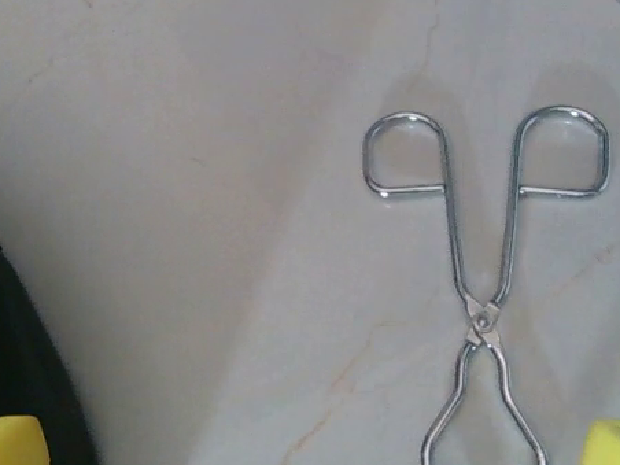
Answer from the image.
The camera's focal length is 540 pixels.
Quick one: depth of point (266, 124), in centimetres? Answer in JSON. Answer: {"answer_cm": 27.9}
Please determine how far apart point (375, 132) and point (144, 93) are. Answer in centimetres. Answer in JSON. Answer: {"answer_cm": 13.8}
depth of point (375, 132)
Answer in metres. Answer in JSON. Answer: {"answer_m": 0.261}
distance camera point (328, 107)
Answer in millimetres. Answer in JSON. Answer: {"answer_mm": 275}
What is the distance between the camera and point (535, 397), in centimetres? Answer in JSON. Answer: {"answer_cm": 19.4}
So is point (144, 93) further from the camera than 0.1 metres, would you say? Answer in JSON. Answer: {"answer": true}
